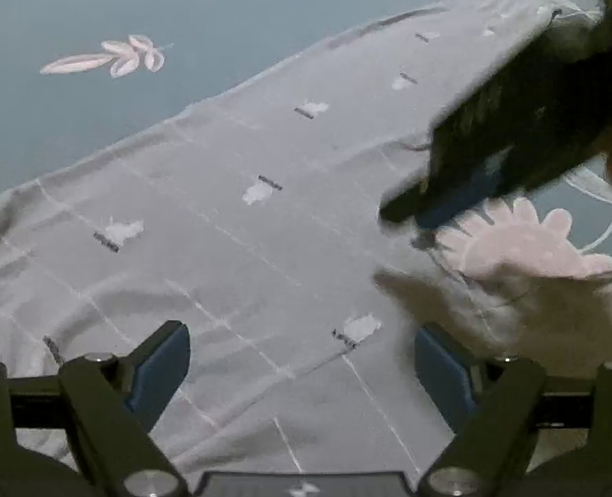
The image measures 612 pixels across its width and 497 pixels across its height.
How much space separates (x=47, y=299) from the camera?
254 mm

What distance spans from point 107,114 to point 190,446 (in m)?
0.269

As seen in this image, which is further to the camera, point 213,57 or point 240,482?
point 213,57

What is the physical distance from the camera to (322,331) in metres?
0.266

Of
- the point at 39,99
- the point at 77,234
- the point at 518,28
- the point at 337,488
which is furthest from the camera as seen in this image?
the point at 518,28

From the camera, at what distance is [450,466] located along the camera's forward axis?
6.5 cm

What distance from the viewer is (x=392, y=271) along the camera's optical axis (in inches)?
11.67

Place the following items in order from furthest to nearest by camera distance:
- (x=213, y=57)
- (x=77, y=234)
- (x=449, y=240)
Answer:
(x=213, y=57), (x=449, y=240), (x=77, y=234)

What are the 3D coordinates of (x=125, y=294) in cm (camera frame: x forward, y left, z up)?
(26.5, 9.6, -2.6)

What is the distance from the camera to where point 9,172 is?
32.1 centimetres

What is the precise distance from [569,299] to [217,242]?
8.66 inches

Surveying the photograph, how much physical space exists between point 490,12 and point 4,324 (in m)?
0.630

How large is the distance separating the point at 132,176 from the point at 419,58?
295mm

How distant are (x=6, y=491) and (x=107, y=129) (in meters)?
0.347

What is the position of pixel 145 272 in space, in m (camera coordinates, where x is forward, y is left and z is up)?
(0.277, 0.089, -0.014)

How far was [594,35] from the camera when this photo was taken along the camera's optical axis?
16.2 cm

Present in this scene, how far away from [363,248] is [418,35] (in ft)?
0.991

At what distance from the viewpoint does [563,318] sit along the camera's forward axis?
0.286 metres

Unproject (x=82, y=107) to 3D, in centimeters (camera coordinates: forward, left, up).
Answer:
(37.6, 17.9, 11.1)

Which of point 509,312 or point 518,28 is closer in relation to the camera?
point 509,312

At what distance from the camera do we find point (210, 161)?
34.5 centimetres

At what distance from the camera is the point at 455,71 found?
455 millimetres

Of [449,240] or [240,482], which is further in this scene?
[449,240]
